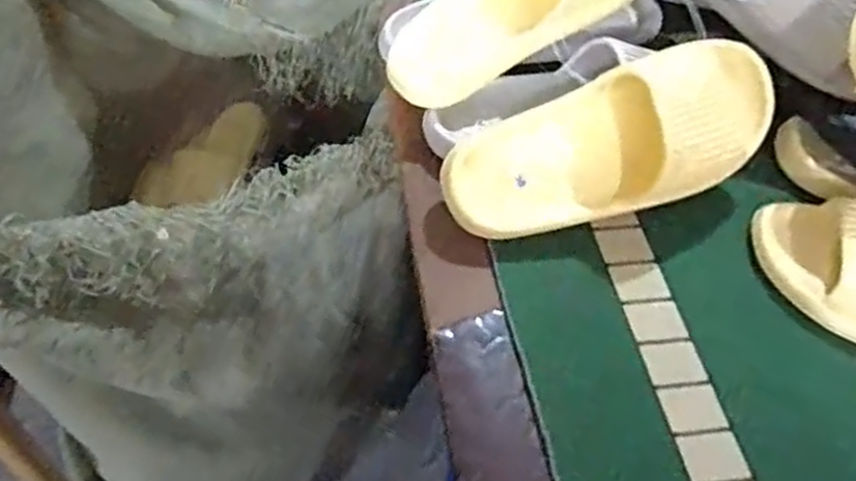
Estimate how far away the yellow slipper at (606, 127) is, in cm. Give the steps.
Edges: (451, 216), (772, 80)
Actual span across the view: about 26.1 cm
Span in the image = sqrt((772 - 451)^2 + (216 - 80)^2) = 349 px
Focal length: about 740 px
Depth = focal length * actual span / span in the image = 740 * 26.1 / 349 = 55.3 cm
